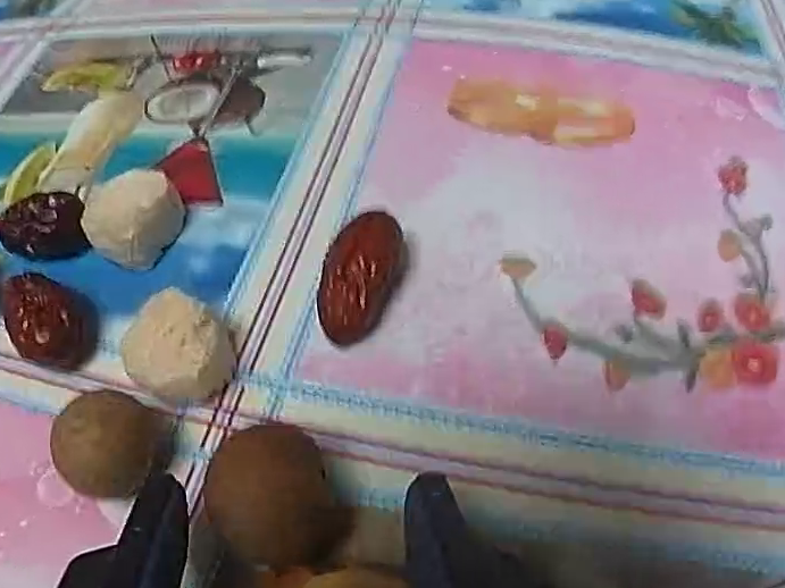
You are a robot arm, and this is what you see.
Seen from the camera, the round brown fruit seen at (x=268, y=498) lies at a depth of 11 centimetres.
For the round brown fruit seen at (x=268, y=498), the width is 2 centimetres.
